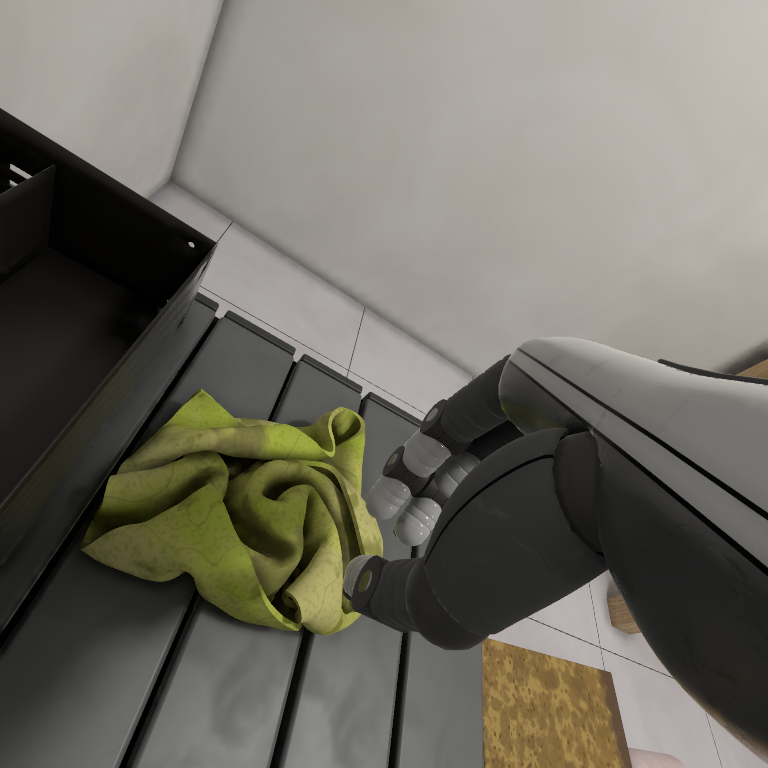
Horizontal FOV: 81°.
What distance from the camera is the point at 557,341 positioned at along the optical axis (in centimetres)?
11.8

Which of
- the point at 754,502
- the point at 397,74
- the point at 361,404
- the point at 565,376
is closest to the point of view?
the point at 754,502

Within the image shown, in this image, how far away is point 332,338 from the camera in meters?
1.100

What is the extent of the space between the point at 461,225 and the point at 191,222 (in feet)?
2.058

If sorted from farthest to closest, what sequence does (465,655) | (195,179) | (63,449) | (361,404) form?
(195,179)
(361,404)
(465,655)
(63,449)

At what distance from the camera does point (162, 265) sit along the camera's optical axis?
0.826 feet

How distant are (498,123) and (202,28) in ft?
1.861

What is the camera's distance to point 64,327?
0.772 ft

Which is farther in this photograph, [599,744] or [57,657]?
[599,744]

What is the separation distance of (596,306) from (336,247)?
67.9 cm

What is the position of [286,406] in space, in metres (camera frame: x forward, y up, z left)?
(0.294, -0.015, 0.064)

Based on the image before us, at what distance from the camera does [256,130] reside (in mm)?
957

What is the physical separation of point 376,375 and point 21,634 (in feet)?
3.171

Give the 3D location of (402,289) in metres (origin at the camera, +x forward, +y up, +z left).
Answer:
(1.187, 0.252, -0.049)

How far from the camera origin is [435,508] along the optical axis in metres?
0.180

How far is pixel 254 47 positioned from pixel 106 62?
0.364 meters

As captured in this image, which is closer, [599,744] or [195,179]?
[599,744]

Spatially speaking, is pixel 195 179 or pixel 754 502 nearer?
pixel 754 502

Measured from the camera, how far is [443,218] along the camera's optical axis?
3.390 ft

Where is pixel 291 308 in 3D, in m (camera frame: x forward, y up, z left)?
(1.073, 0.182, 0.223)

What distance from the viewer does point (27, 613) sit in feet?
0.566

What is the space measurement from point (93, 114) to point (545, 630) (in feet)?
4.119

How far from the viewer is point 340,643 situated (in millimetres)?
233
